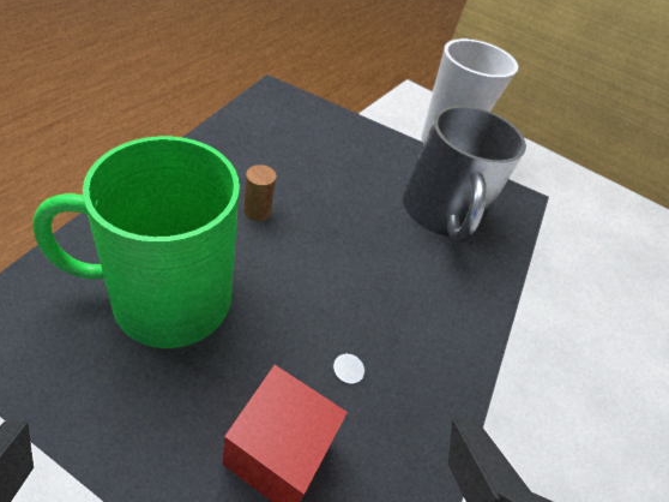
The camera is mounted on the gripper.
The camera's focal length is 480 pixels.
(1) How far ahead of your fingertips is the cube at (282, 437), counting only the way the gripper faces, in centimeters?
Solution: Looks like 9.9 cm.
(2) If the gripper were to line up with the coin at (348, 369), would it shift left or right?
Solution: I'd say right.
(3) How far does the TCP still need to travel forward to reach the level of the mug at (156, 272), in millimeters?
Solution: About 130 mm, forward only.
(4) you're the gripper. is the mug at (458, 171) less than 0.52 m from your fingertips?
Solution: yes
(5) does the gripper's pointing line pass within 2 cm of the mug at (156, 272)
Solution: no
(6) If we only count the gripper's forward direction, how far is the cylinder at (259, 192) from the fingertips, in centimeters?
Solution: I'd say 25.9 cm.
